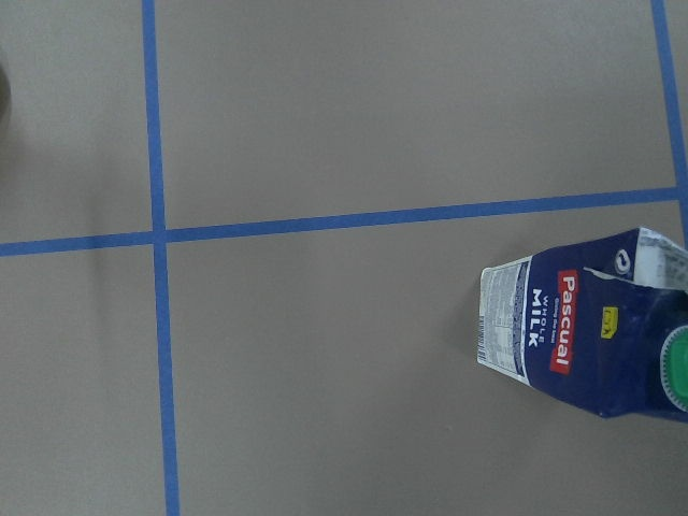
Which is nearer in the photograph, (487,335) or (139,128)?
(487,335)

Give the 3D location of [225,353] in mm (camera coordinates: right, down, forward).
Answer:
(-90, 69, 376)

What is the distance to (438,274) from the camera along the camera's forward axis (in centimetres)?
37.6

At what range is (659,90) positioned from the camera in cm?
38.2

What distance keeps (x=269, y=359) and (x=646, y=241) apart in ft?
0.89

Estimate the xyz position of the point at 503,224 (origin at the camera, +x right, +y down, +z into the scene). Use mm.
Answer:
(120, -28, 378)

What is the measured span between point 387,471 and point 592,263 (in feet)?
0.77

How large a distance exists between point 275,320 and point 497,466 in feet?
0.64

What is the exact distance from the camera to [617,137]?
380 millimetres

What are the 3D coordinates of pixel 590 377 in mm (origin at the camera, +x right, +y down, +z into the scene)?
(97, 46, 197)

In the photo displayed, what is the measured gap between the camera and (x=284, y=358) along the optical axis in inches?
14.76

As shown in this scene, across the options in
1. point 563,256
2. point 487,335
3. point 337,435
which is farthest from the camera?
point 337,435

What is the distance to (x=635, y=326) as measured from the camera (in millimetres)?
176

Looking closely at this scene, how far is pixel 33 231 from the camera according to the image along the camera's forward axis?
0.39 m

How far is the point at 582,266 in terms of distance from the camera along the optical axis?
0.702 feet

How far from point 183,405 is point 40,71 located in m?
0.29

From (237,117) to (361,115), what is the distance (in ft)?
0.32

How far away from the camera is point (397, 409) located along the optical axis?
0.37 m

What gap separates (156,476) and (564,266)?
0.32m

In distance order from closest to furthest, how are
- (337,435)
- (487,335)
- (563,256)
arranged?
1. (563,256)
2. (487,335)
3. (337,435)

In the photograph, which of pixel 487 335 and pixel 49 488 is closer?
pixel 487 335

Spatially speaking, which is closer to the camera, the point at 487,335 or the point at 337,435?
the point at 487,335

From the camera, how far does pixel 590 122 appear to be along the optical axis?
0.38 m
